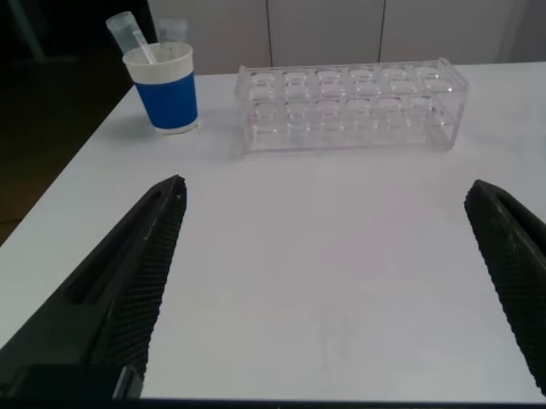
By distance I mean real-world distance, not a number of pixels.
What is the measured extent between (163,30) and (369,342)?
1.299 ft

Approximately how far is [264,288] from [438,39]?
3.870 feet

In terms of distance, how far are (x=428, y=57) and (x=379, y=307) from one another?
118.6 centimetres

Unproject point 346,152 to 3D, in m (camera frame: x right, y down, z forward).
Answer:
(0.082, -0.058, 0.406)

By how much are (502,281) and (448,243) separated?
0.219 metres

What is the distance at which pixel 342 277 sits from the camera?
0.281 metres

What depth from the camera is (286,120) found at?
0.394 metres

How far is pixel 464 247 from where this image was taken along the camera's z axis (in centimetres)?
29.3

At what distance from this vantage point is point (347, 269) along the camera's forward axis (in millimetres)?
286

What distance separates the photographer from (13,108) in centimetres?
243.5

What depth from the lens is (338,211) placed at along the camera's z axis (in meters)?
0.336

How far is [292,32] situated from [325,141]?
1.051m

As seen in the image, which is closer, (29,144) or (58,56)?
(29,144)

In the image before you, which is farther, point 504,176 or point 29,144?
point 29,144

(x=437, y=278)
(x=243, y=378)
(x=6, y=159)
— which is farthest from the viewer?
(x=6, y=159)

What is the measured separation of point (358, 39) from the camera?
4.236 ft

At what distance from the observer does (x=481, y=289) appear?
0.263m

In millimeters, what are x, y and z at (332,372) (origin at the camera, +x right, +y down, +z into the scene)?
(38, 105, 229)

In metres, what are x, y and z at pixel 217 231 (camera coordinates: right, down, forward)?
(-0.048, 0.024, 0.330)

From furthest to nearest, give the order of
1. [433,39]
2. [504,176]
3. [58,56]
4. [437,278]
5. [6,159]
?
[58,56]
[6,159]
[433,39]
[504,176]
[437,278]

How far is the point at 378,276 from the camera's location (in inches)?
10.98

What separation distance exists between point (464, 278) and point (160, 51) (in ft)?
1.325

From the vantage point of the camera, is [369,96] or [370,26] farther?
[370,26]
